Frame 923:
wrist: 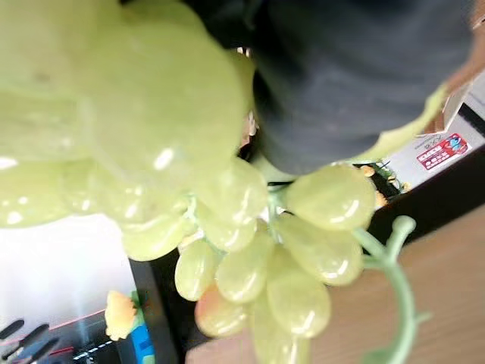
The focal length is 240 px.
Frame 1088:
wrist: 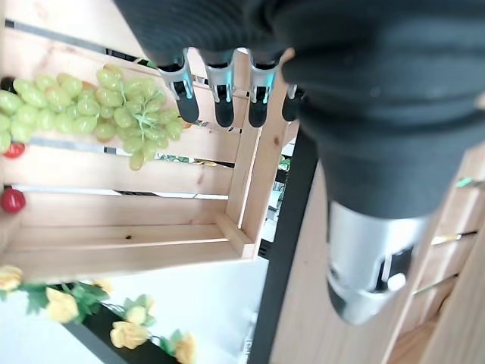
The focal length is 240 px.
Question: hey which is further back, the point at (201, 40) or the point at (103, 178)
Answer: The point at (103, 178), it's more distant.

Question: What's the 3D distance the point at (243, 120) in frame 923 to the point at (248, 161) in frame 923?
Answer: They're about 1.2 inches apart.

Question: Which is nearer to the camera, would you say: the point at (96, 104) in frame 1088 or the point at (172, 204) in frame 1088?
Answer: That's the point at (96, 104) in frame 1088.

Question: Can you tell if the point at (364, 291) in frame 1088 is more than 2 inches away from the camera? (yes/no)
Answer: Yes

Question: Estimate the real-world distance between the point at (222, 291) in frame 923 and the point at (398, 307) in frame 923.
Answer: Best guess: 2.7 inches.

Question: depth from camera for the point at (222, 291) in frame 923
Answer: Around 4.0 inches.

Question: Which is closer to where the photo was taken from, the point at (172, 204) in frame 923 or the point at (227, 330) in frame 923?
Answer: Should be the point at (172, 204) in frame 923.

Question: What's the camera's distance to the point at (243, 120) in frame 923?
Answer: Looks like 2.4 inches.

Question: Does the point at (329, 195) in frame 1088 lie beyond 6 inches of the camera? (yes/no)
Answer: No

